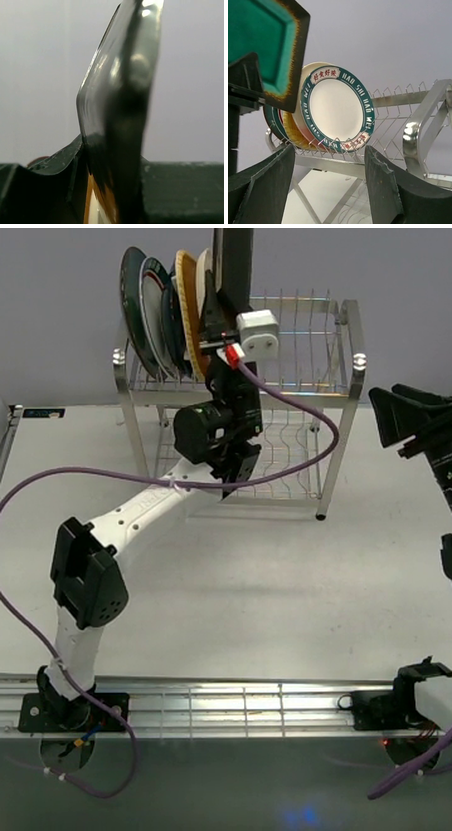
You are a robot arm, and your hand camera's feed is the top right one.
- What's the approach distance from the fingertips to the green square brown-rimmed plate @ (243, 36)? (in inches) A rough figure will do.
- Along the gripper's pointing direction, the green square brown-rimmed plate @ (243, 36) lies ahead of the fingertips by 9 inches.
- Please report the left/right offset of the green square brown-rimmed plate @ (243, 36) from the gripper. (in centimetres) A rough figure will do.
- Measured sideways from the fingers, the position of the green square brown-rimmed plate @ (243, 36) is 14 centimetres left.
